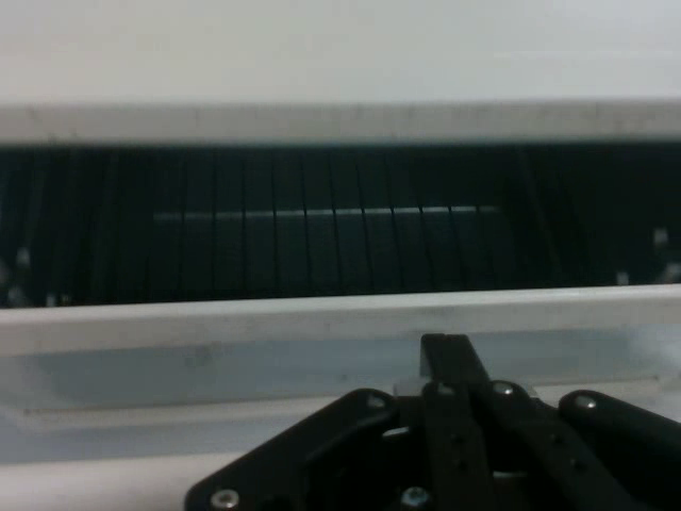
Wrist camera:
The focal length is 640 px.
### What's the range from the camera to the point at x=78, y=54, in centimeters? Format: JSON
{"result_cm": 20.9}

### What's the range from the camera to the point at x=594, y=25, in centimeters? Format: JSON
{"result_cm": 23.5}

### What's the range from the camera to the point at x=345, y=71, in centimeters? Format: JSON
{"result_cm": 21.6}

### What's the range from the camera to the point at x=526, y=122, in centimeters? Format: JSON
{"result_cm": 22.4}

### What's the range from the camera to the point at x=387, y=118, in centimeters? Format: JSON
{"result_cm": 21.6}

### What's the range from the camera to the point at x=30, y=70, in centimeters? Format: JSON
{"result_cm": 20.4}

